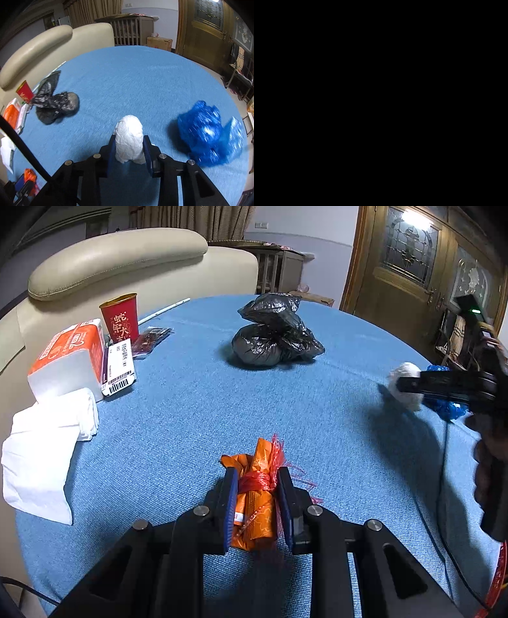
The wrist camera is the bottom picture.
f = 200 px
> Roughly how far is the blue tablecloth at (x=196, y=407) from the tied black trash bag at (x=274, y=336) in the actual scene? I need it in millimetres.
121 millimetres
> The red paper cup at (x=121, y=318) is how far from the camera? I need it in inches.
9.5 inches
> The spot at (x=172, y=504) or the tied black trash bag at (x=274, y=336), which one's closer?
the spot at (x=172, y=504)
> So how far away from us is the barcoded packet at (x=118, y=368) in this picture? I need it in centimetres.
19.9 centimetres
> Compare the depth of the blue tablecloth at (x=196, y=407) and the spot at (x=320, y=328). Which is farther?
the spot at (x=320, y=328)
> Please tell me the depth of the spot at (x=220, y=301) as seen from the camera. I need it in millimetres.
484 millimetres
